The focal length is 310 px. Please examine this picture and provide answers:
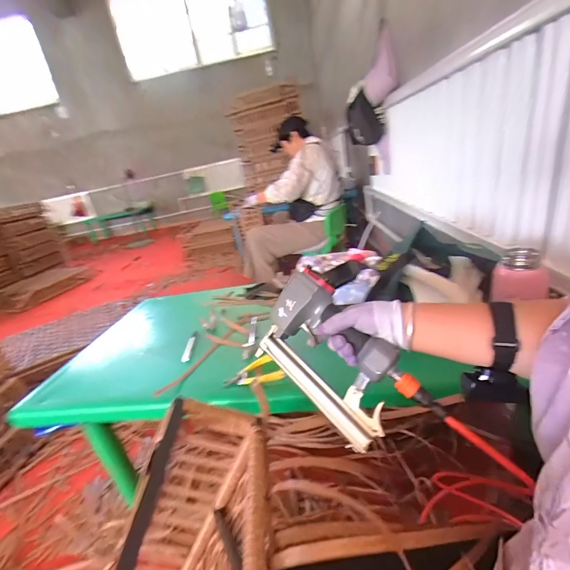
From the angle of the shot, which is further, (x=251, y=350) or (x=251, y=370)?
(x=251, y=350)

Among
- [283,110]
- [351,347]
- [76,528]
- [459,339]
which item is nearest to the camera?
[459,339]

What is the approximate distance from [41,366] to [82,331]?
0.32 m

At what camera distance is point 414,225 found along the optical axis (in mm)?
1206

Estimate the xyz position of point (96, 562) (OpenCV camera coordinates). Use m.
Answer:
(-0.506, 0.746, 0.839)

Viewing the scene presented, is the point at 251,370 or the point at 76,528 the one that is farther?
the point at 76,528

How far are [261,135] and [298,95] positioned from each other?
55.3cm

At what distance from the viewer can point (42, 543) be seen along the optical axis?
92.0 cm

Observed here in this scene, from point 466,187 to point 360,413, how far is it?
120.2cm

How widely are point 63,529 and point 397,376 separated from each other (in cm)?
115.4

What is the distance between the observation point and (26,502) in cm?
105.6

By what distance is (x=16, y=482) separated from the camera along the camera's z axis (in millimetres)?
1156

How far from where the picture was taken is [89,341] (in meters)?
1.90

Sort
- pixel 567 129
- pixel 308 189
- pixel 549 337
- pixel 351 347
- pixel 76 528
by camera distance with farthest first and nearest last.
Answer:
pixel 308 189, pixel 76 528, pixel 567 129, pixel 351 347, pixel 549 337

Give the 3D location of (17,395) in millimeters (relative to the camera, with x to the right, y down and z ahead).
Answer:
(-1051, 433, 1228)

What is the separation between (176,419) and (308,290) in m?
0.25

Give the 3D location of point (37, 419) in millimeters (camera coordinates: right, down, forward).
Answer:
(-557, 301, 702)

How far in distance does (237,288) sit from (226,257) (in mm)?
1824

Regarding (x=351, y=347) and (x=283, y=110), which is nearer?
(x=351, y=347)

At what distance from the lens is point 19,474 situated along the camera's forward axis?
117.3 cm

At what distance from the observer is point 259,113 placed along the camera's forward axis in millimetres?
2274

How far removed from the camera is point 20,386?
4.115 feet

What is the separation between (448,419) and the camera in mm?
379
